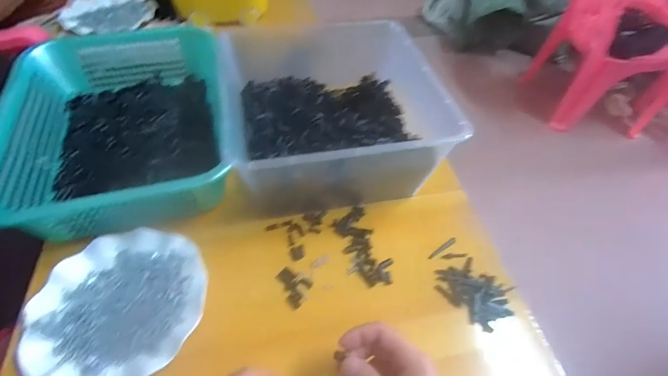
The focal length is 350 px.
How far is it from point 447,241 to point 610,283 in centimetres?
150.7

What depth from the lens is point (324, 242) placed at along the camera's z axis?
1.579 ft

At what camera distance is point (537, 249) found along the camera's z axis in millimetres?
1937

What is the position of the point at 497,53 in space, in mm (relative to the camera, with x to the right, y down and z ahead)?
(794, -657, 1699)

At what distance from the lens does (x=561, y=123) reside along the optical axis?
140.6 centimetres

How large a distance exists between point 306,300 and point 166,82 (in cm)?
50.5

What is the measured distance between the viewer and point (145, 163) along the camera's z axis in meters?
0.52

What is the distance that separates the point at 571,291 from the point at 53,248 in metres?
2.06

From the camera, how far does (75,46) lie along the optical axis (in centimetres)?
59.4

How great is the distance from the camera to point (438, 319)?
427mm

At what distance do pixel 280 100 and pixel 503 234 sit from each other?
1.90 m

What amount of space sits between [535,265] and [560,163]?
1.987ft

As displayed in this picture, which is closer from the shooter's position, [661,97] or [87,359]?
[87,359]

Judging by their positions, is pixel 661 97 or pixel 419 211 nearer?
pixel 419 211

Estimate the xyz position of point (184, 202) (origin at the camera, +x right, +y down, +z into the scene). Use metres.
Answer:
(-0.194, 0.019, 0.453)

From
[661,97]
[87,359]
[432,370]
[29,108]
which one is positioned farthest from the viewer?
[661,97]

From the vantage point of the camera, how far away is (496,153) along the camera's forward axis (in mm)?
1976

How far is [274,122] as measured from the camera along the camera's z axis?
575 millimetres

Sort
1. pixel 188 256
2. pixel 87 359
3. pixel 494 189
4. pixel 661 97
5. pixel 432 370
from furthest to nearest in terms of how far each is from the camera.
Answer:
pixel 494 189
pixel 661 97
pixel 188 256
pixel 87 359
pixel 432 370

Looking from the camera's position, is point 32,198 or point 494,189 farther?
point 494,189

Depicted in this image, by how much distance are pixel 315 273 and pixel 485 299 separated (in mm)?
216

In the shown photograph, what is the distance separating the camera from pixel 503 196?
6.810 feet

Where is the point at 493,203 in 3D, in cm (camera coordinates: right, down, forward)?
(95.8, 9.1, 209.1)
